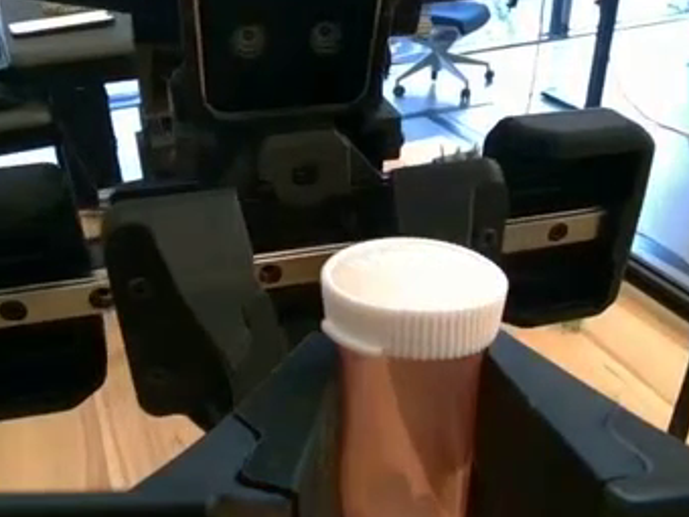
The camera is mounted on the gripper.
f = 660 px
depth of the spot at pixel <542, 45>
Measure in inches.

162.5 inches

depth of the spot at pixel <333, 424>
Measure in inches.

3.3 inches

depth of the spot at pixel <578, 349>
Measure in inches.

22.2 inches

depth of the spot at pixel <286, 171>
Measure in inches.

6.7 inches

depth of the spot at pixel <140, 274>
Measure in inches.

6.0 inches

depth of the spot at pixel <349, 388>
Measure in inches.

3.7 inches

